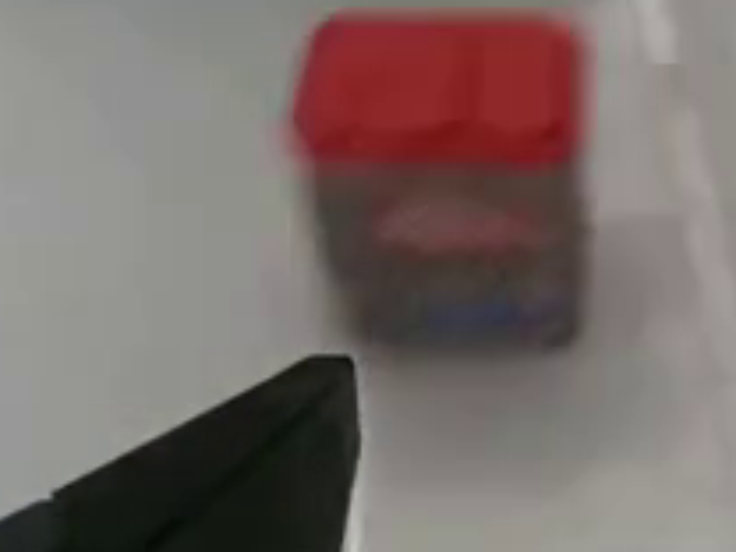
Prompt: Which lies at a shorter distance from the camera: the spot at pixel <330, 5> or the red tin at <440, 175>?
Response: The red tin at <440, 175>.

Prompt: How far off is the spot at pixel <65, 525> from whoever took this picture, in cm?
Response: 7.7 centimetres.

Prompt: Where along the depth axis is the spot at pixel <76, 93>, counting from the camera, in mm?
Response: 392 millimetres.

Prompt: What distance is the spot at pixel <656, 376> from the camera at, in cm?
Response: 29.4 centimetres.

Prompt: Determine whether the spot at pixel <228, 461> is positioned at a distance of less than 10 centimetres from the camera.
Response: Yes.

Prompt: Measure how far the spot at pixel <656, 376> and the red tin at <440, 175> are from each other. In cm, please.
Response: 8.8 centimetres.

